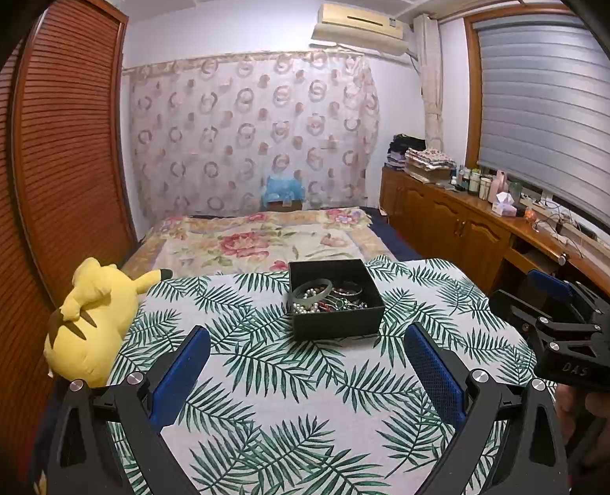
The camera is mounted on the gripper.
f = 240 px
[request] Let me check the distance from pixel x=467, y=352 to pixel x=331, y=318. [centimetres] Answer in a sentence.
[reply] Pixel x=467, y=352 and pixel x=331, y=318 sit about 23.0 centimetres from each other.
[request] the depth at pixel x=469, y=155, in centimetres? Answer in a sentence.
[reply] Relative to the camera, pixel x=469, y=155 sits at a depth of 156.1 centimetres.
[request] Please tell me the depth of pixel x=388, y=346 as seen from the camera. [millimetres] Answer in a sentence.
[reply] Looking through the camera, pixel x=388, y=346 is about 318 millimetres away.
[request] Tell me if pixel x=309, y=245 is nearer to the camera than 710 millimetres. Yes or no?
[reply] No
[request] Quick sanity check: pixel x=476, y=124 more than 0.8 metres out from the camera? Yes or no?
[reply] Yes
